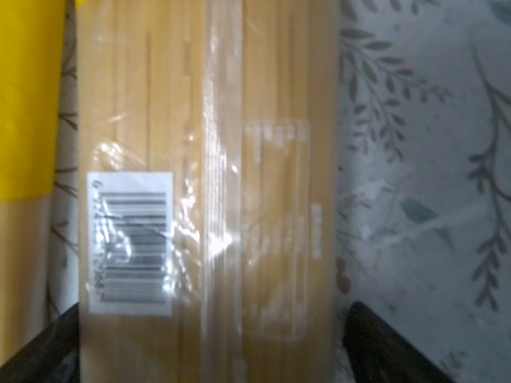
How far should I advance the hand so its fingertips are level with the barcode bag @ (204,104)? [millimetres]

~6 millimetres

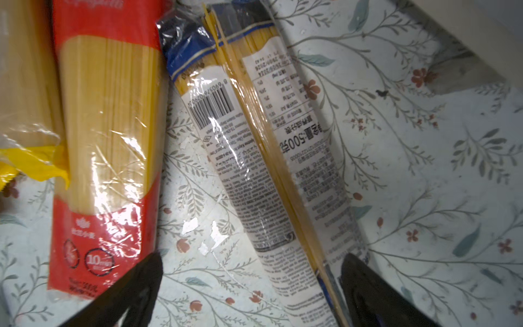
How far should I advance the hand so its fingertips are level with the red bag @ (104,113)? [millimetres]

~61 millimetres

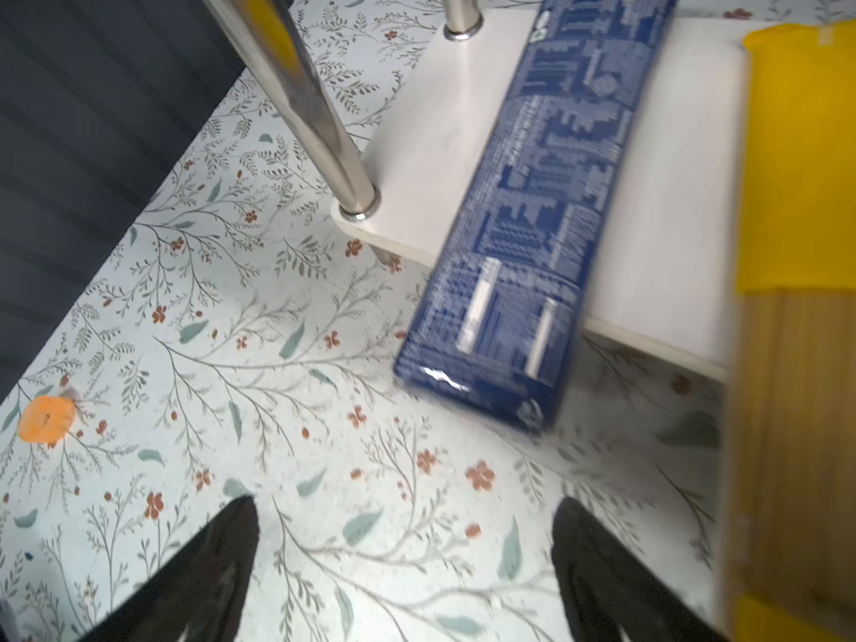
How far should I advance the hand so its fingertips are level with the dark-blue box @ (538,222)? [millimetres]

~99 millimetres

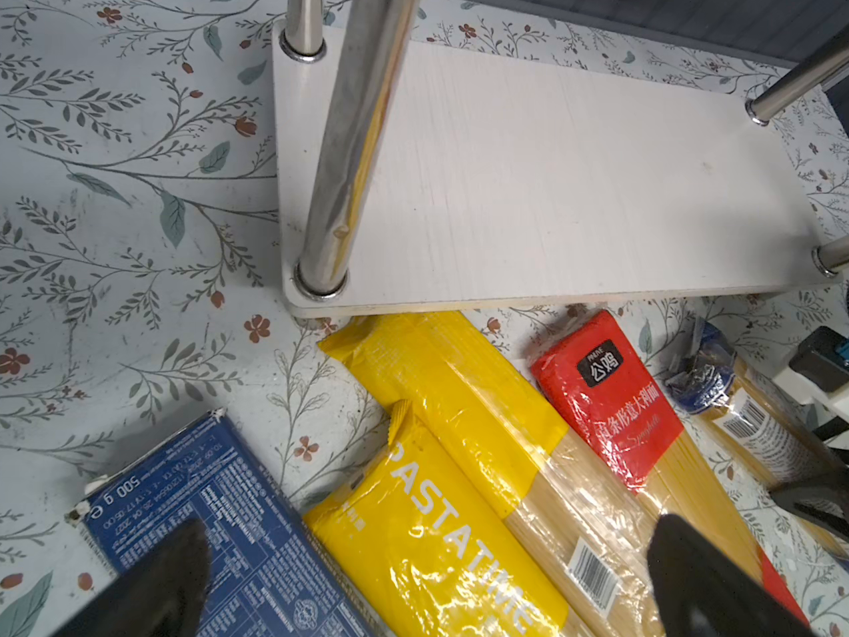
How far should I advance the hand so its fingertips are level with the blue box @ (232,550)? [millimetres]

~85 millimetres

